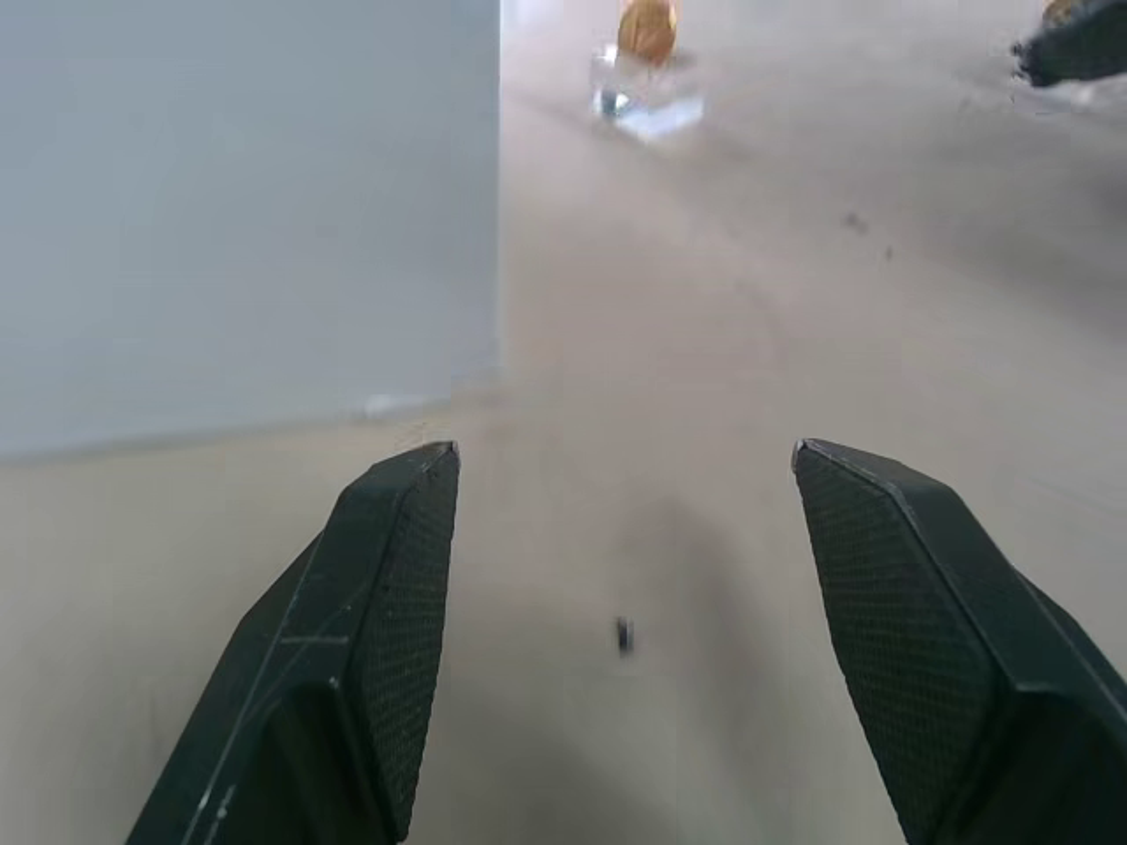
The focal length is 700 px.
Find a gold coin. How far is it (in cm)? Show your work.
Position in the image: (647, 27)
Opposite edges: (618, 33), (675, 33)
Apparent size = 675 − 618 = 57 px
True size ≈ 1.9 cm
Distance from the camera = focal length × true size / apparent size = 700 × 1.9 / 57 = 23.3 cm
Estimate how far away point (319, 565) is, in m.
0.069
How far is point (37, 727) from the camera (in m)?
0.089
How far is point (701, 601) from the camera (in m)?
0.106
